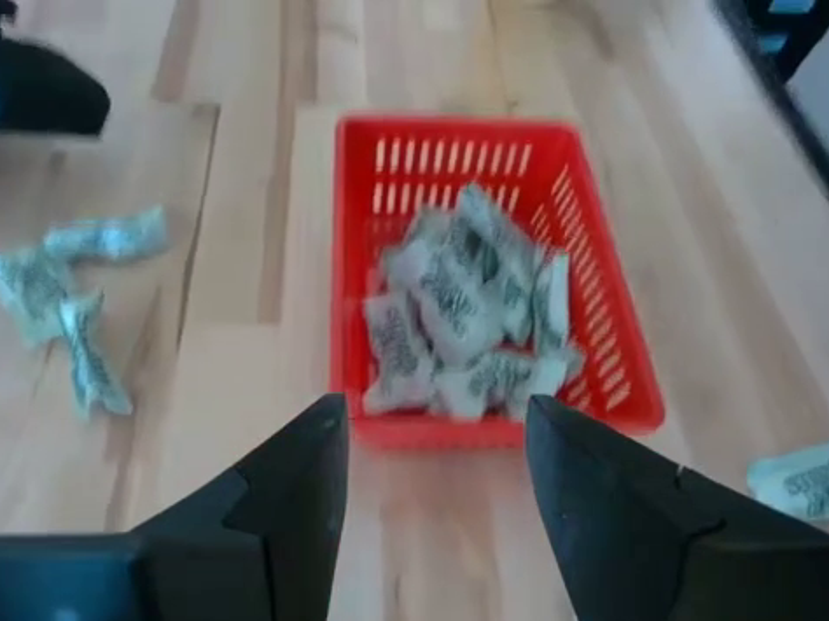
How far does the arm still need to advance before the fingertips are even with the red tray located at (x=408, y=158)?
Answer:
Approximately 18.6 cm.
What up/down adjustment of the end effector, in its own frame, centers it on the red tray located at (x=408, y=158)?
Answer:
Up by 3.6 cm.
